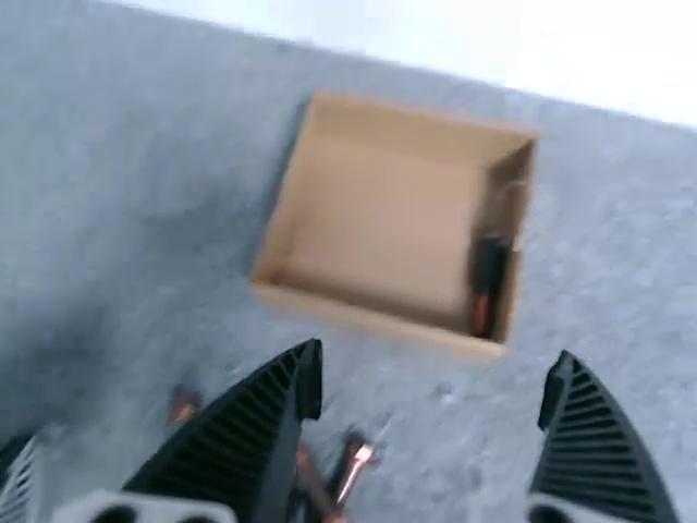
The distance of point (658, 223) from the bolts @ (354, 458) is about 26.3 cm.
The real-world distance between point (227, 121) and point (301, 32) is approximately 10.3 cm.
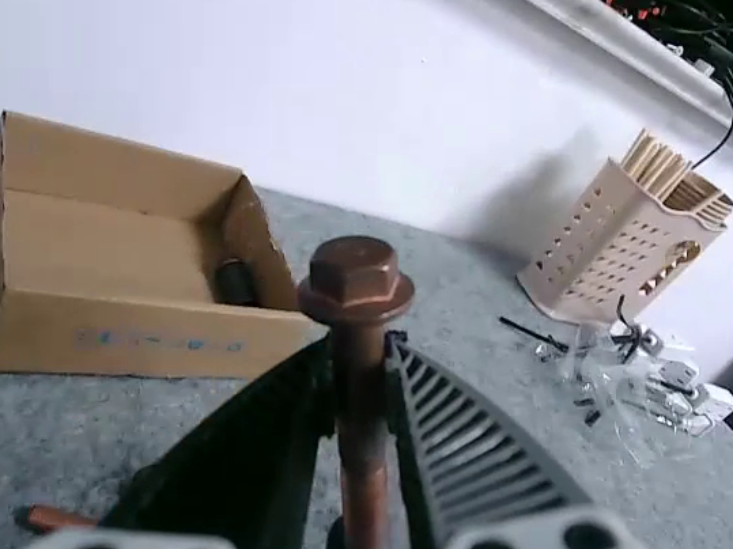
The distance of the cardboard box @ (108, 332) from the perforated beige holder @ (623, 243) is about 50.8 cm.
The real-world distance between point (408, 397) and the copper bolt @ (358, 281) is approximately 2.3 cm.
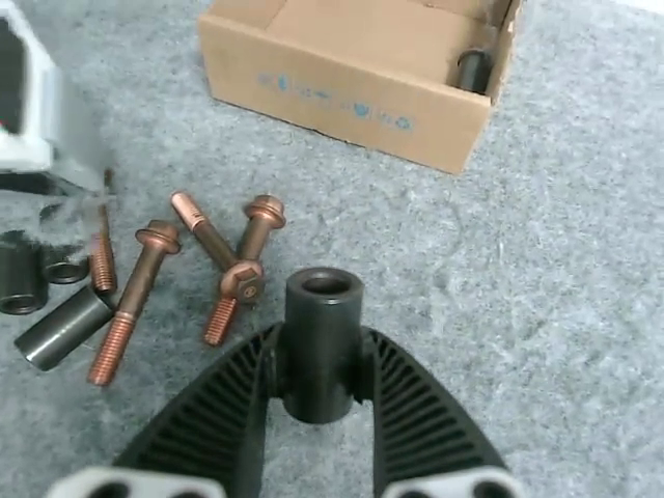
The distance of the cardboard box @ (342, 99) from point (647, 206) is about 17.6 cm.
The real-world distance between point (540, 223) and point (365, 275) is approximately 9.9 cm.
